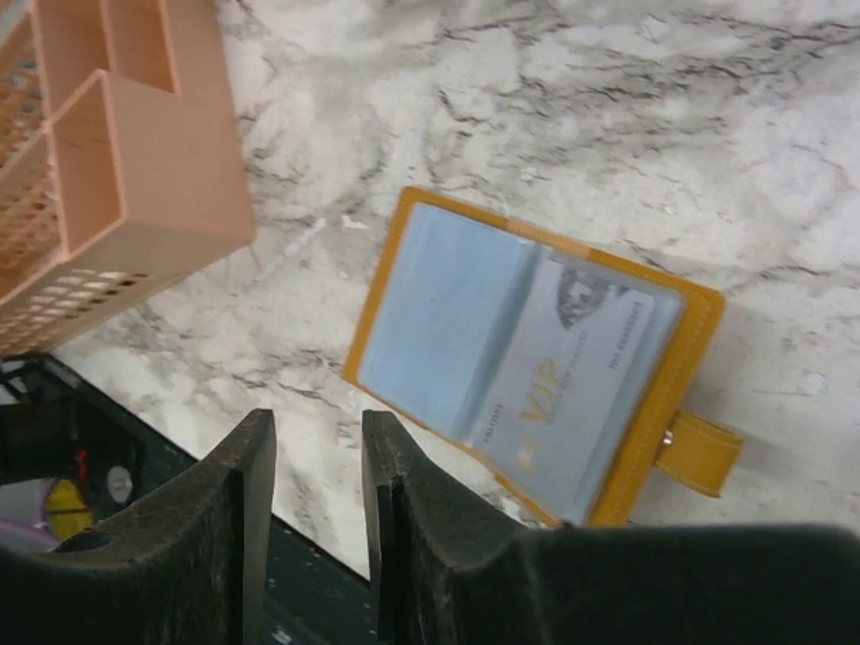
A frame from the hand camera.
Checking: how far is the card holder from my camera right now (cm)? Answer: 20.3 centimeters.
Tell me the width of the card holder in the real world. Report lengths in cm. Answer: 10.1 centimeters.
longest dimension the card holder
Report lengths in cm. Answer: 17.1 centimeters.
